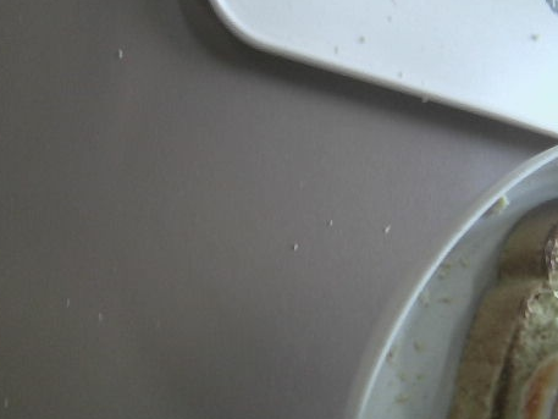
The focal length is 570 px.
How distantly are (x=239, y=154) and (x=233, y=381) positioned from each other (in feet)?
0.319

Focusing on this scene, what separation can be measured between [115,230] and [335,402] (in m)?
0.124

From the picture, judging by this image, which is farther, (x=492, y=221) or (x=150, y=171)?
(x=150, y=171)

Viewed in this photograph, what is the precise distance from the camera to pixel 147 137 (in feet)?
0.773

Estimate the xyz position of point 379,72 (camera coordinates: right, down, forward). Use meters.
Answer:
(0.048, -0.066, 0.270)

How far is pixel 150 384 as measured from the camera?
23.3cm

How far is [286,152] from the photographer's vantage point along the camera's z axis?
0.256m

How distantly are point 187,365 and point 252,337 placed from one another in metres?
0.029

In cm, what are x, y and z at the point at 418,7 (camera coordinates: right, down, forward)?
(7.0, -10.1, 27.9)

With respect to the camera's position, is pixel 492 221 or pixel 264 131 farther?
pixel 264 131

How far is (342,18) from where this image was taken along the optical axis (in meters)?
0.265

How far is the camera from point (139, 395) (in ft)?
0.759

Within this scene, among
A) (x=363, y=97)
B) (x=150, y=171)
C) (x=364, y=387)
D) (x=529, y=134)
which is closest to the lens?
(x=364, y=387)

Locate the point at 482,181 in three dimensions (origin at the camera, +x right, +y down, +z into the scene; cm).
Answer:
(10.5, -1.5, 29.1)

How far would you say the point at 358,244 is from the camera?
26.6 cm

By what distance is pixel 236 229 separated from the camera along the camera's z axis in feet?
0.810

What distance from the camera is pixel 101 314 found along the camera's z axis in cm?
22.8

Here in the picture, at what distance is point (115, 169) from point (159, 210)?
24 mm

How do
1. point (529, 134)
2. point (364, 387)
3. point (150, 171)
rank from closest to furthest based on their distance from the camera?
point (364, 387)
point (150, 171)
point (529, 134)

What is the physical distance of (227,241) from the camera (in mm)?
245

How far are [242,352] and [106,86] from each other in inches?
4.90

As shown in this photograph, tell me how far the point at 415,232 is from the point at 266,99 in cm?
9.7

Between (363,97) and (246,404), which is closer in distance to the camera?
(246,404)
